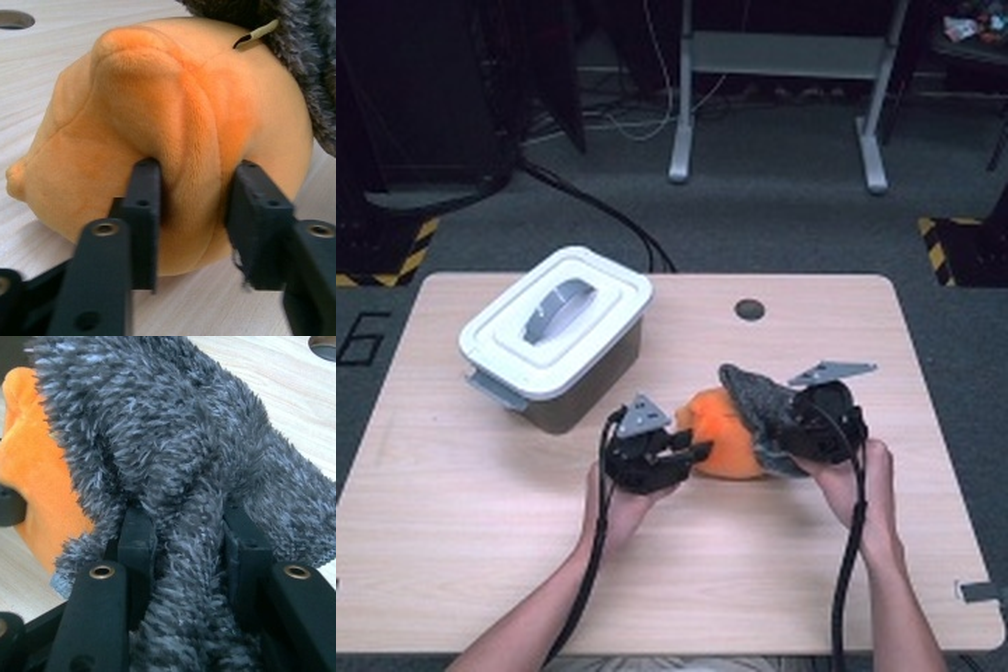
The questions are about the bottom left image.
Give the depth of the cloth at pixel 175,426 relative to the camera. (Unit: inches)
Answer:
3.5 inches
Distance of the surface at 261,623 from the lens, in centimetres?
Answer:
7.8 centimetres
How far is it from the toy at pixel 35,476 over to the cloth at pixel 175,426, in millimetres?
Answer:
60 millimetres
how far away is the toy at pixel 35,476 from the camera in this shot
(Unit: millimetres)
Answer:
114 millimetres
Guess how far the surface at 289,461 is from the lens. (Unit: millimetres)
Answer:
126 millimetres
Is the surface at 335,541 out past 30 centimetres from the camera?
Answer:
no
